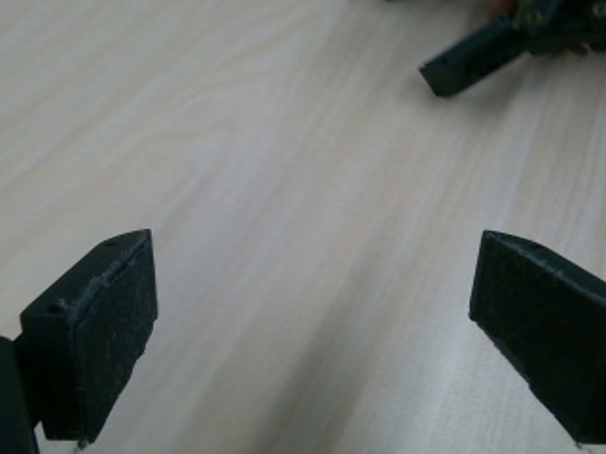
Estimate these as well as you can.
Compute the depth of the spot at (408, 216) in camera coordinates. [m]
Maybe 0.173 meters.

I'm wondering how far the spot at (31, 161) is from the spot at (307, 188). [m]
Straight line: 0.118 meters.

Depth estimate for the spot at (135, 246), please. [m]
Depth: 0.084 meters.

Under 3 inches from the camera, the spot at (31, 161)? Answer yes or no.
No.

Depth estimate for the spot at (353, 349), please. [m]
0.143 meters.

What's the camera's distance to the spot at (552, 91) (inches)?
8.7 inches from the camera.

